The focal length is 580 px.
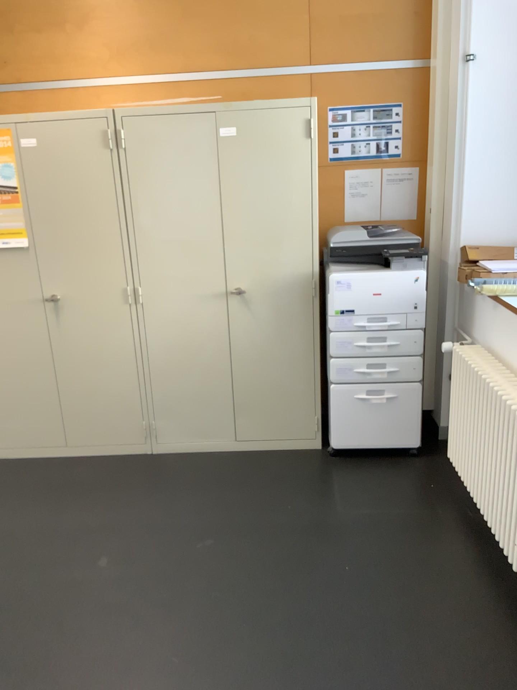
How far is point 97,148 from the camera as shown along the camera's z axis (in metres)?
2.94

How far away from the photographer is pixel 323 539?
2.53m

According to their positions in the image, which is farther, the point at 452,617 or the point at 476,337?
the point at 476,337

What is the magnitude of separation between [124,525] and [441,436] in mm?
1900

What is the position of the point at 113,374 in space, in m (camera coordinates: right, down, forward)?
(-0.82, 0.21, 3.29)

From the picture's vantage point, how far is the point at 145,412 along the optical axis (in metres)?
3.34

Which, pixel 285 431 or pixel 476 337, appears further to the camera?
pixel 285 431

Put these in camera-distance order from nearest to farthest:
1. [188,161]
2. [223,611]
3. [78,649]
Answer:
[78,649] → [223,611] → [188,161]

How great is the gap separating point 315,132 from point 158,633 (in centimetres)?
233

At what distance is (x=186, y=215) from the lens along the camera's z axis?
3.01 m

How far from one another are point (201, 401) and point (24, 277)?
1191 millimetres

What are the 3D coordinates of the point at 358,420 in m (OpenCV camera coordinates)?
(0.55, 0.46, 3.17)

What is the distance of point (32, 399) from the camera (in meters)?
3.34

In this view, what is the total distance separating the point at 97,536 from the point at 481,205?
2.52 meters

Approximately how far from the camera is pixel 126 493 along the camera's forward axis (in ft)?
9.73

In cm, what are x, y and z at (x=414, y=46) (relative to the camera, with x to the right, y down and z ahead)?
(88, -163, 323)

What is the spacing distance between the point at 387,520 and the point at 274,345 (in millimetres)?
1090

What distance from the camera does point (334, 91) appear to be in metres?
3.31

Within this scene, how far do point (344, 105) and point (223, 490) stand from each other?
7.35ft

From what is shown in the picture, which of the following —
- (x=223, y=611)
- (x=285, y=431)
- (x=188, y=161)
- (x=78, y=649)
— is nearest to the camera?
(x=78, y=649)

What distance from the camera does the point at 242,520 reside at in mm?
2693

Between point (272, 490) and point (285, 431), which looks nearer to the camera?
point (272, 490)

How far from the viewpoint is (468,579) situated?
2.24 m
